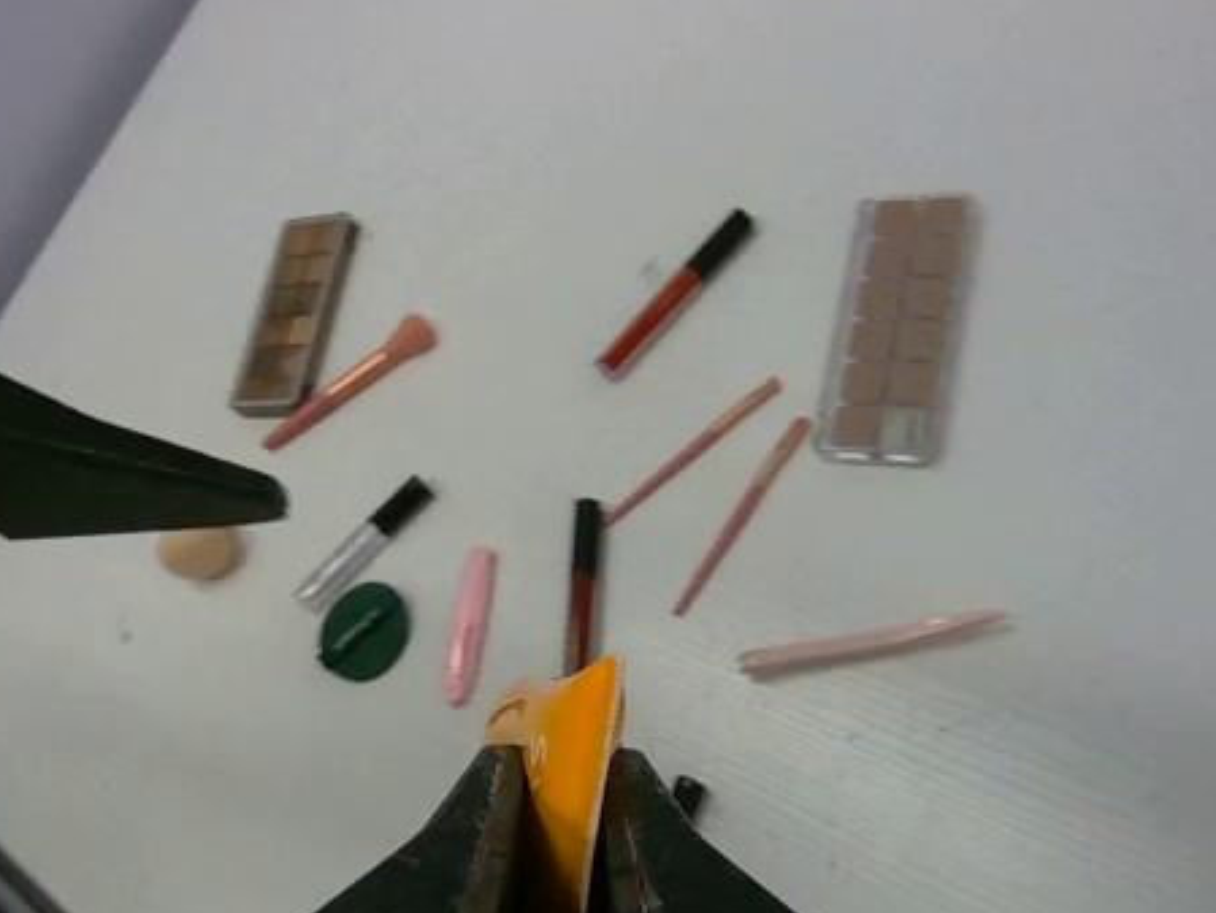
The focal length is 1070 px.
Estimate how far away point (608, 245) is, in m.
0.556
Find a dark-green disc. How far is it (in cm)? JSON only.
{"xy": [361, 629], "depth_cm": 52.9}
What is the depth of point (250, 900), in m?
0.516
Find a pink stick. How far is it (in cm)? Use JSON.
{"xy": [472, 624], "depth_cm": 51.1}
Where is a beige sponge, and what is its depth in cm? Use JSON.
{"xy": [201, 551], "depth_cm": 57.0}
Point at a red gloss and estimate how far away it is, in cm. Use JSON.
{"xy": [678, 293], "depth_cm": 51.8}
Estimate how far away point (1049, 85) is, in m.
0.482
